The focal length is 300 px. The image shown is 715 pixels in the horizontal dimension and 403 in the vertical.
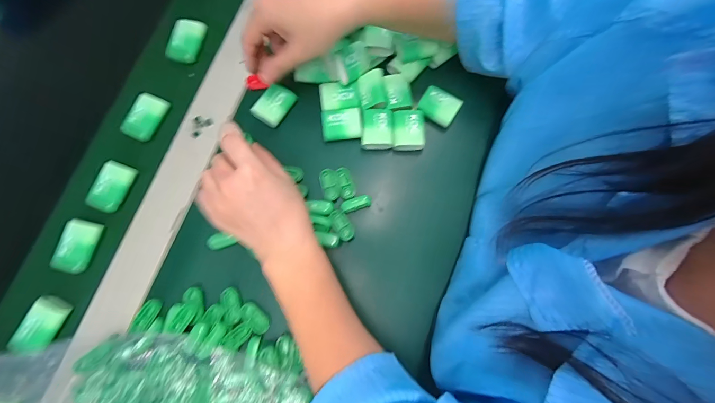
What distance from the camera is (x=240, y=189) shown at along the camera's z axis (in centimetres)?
24.7

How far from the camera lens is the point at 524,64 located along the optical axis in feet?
0.910

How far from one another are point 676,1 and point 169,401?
1.513ft

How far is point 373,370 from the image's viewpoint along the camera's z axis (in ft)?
0.781

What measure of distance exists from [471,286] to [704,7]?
231mm

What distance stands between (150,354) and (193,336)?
35mm

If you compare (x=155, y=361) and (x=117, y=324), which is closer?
(x=155, y=361)

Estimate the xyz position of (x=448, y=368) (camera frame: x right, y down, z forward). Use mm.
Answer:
(77, 141, 257)

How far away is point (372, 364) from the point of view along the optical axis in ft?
0.794

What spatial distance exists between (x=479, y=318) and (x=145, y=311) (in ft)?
1.033

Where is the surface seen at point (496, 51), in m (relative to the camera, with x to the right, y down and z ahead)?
(0.138, -0.148, 0.301)

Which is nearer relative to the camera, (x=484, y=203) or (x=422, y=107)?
(x=484, y=203)

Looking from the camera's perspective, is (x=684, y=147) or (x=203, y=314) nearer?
(x=684, y=147)

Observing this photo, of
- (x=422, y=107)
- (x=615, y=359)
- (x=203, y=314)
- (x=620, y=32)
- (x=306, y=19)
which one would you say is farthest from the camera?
(x=422, y=107)

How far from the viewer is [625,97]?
7.95 inches

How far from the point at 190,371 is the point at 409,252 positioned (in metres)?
0.242

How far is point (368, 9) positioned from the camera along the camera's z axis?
0.268m

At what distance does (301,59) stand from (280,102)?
6.5 cm

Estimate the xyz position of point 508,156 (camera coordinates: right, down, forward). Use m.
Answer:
(0.142, -0.043, 0.286)

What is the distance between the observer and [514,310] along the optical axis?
0.727 ft

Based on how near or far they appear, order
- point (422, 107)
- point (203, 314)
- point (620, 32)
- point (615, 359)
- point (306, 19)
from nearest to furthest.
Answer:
point (615, 359) < point (620, 32) < point (306, 19) < point (203, 314) < point (422, 107)

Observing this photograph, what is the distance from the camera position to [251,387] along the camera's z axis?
270 mm

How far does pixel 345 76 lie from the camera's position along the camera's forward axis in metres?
0.331
